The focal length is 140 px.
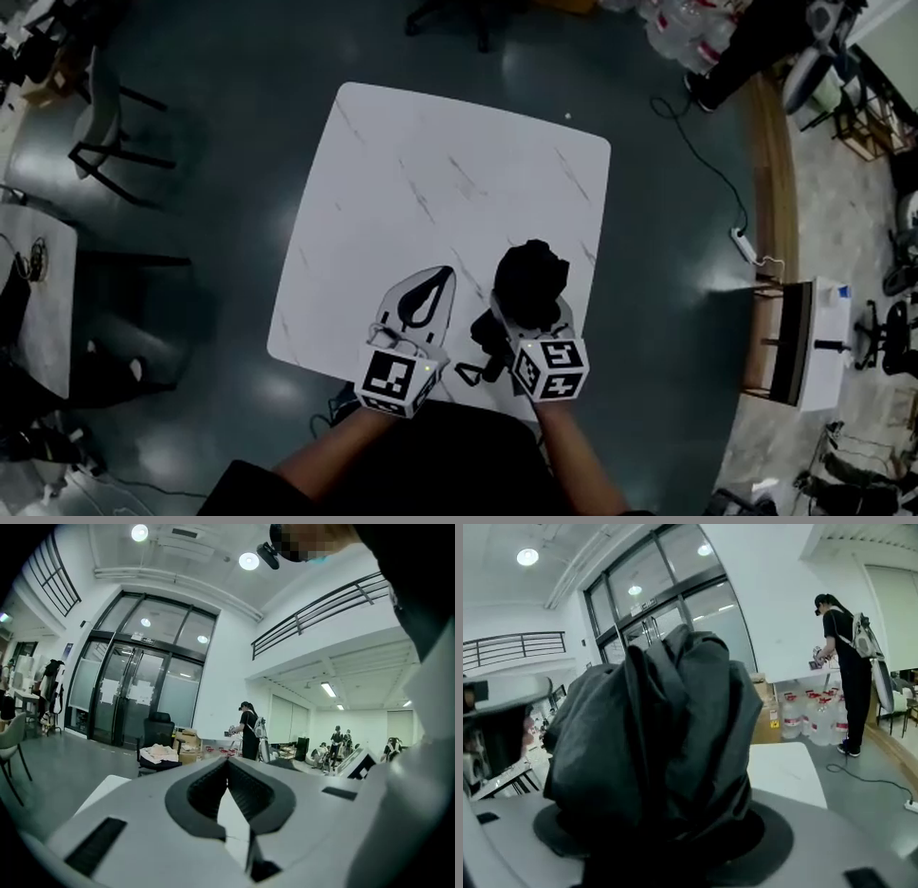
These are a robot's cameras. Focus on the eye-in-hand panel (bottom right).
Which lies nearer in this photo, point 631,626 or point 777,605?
point 777,605

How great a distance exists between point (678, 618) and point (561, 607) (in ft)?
14.066

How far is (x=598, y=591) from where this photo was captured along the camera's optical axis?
291.0cm

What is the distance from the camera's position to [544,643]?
2816mm

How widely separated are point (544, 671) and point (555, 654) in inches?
25.27

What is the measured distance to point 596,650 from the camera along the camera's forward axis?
132.14 inches

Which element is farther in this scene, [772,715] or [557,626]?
[557,626]

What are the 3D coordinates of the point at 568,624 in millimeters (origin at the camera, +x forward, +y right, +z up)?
(3181, -3699, 2712)

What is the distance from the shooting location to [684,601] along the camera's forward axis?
7.949ft

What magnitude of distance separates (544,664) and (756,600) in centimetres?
518.3

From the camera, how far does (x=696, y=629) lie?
257.6 centimetres

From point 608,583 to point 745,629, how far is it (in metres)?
3.572

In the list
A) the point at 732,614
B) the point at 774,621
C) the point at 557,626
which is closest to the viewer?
the point at 774,621

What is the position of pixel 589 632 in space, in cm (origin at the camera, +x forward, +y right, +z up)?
(316.0, -273.3, 213.9)

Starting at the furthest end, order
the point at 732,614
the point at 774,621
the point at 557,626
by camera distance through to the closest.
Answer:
1. the point at 557,626
2. the point at 732,614
3. the point at 774,621

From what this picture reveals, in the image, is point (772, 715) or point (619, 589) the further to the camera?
point (619, 589)

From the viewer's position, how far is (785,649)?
6.341ft

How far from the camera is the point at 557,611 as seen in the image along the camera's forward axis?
122.44 inches

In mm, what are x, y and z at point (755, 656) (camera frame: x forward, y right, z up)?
(2238, 1059, 794)

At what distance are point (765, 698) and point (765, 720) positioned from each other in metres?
0.346

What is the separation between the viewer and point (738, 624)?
230.5 centimetres

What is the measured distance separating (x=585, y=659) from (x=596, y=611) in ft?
4.819

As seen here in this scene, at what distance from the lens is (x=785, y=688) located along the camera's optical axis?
176.1 centimetres
